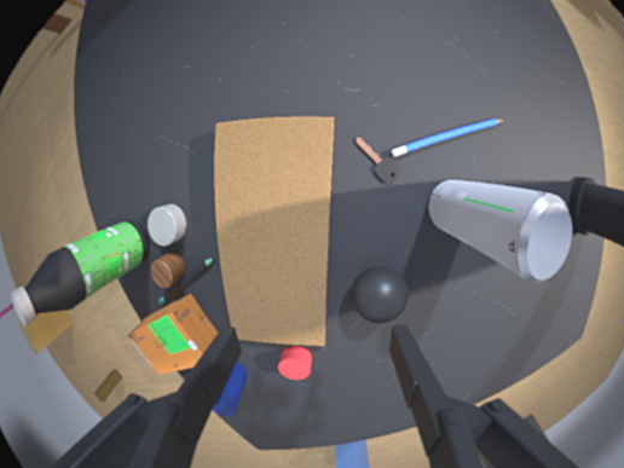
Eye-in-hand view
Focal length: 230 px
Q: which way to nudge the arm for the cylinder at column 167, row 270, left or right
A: Left
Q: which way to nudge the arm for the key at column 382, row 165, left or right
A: Right
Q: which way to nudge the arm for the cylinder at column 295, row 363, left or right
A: Left
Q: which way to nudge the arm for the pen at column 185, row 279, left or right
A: Left
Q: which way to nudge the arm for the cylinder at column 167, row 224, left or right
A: Left
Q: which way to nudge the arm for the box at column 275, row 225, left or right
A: Left
